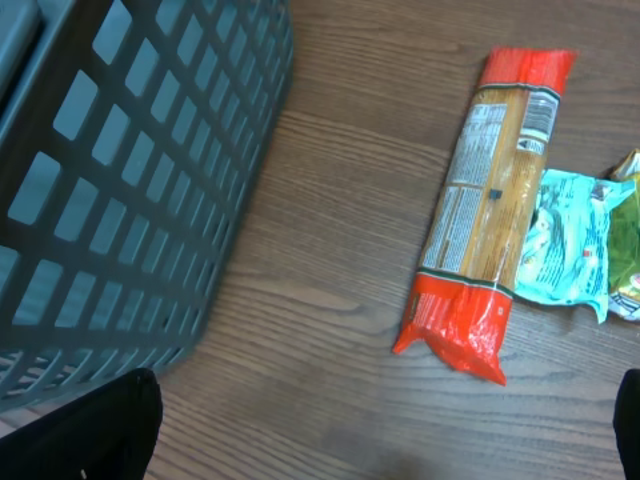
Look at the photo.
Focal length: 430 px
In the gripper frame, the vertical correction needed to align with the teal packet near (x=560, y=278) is 10 centimetres down.
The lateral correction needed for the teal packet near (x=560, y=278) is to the right.
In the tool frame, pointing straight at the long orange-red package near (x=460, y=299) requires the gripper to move down.
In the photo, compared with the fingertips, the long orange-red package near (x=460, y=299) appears higher.
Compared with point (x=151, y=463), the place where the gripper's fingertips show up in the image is higher.
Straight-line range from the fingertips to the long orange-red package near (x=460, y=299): 24 centimetres.
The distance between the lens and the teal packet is 34 centimetres.
